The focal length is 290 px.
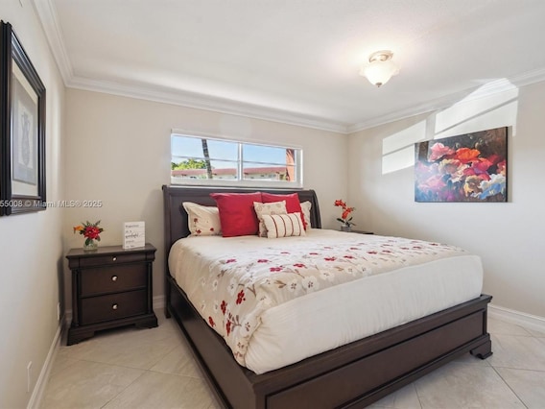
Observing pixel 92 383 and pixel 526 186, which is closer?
pixel 92 383

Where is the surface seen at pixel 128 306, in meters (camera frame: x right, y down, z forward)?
(-1.26, 0.90, 2.65)

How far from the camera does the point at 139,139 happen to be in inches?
125

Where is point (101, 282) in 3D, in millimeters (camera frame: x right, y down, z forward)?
(-1436, 659, 2556)

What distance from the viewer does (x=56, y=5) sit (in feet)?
6.17

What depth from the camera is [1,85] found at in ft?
3.97

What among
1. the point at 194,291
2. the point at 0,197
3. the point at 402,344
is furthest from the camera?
the point at 194,291

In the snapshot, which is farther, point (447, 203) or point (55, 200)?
point (447, 203)

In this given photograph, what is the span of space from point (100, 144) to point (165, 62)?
1098mm

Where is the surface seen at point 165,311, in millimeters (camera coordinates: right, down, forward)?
(-1073, 1080, 3031)

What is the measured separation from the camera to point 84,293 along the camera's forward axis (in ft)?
8.17

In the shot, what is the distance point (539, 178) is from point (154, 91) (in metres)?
3.85

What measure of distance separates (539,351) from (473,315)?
2.47 ft

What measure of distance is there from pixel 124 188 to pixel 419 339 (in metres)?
2.94

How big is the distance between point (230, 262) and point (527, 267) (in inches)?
110

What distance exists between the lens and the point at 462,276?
1.98 m

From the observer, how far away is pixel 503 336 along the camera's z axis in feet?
8.04

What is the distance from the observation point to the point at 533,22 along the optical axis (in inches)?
73.2

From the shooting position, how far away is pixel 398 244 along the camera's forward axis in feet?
7.30

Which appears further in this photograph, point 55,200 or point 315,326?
point 55,200

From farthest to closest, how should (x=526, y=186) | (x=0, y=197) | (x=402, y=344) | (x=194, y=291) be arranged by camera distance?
(x=526, y=186) → (x=194, y=291) → (x=402, y=344) → (x=0, y=197)

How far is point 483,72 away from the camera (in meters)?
2.59

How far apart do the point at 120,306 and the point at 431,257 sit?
8.30 feet
